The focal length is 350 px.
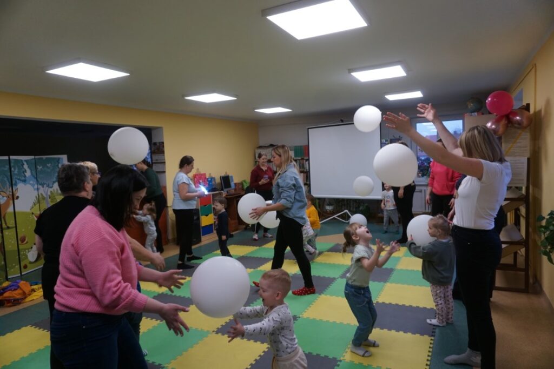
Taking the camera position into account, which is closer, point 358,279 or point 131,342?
point 131,342

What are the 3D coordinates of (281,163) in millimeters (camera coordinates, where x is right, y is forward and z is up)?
(48, 3693, 216)

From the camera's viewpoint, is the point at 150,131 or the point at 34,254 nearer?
the point at 34,254

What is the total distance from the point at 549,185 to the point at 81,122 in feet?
19.9

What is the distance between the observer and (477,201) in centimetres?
196

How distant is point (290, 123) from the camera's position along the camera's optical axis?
9.36 meters

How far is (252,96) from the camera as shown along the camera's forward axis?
5957 mm

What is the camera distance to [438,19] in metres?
2.81

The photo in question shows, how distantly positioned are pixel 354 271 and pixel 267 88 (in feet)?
11.6

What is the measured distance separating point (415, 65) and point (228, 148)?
17.0ft

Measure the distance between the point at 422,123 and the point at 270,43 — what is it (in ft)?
19.3

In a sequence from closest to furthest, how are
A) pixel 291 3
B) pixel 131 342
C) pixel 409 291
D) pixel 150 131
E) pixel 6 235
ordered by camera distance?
pixel 131 342, pixel 291 3, pixel 409 291, pixel 6 235, pixel 150 131

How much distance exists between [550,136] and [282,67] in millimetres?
2780

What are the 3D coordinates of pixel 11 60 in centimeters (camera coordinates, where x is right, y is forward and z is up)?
(-252, 333, 118)

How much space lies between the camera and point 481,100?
6758 mm

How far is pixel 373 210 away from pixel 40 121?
6847mm

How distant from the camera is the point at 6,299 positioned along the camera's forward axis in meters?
4.02

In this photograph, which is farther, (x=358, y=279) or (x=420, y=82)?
(x=420, y=82)

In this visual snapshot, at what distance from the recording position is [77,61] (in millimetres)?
3402

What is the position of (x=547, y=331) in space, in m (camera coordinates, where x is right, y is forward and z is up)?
(2.23, 2.89, -1.22)

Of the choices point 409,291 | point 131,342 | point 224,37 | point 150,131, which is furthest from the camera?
point 150,131

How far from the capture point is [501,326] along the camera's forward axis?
3031 millimetres

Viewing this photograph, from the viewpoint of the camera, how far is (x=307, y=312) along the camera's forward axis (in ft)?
11.2
